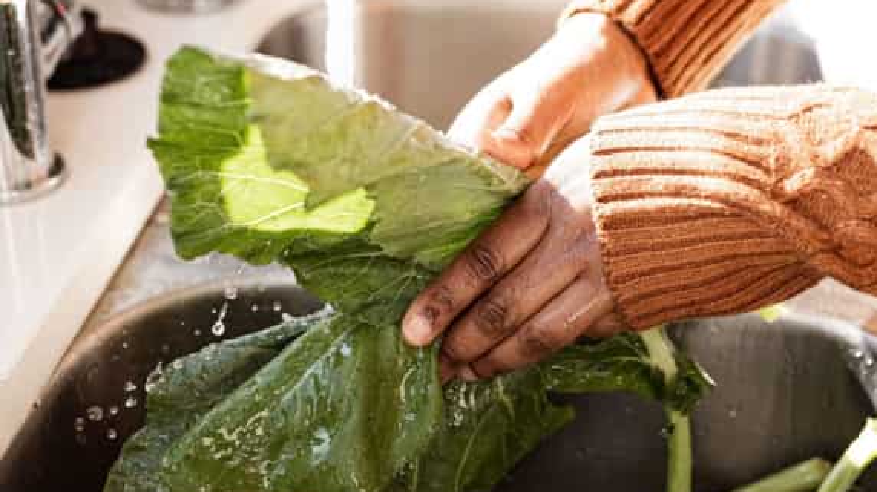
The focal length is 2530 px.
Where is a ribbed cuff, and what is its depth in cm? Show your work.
Pixel: (695, 209)
Endpoints: (681, 100), (704, 313)
Size in the image = √((704 − 681)² + (313 − 100)²) = 214 px
Physical size ≈ 8.7 cm
Depth = focal length × physical size / size in the image = 2530 × 8.7 / 214 = 102.9 cm
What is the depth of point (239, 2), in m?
1.446
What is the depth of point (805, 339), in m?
1.213
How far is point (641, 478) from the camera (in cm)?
124.3
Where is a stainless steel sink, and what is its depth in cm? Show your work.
Pixel: (483, 46)
Endpoints: (258, 46), (813, 60)
Size in the image = √((813 − 258)² + (60 − 46)²) = 555 px
Physical size ≈ 34.1 cm
Depth = focal length × physical size / size in the image = 2530 × 34.1 / 555 = 155.4 cm
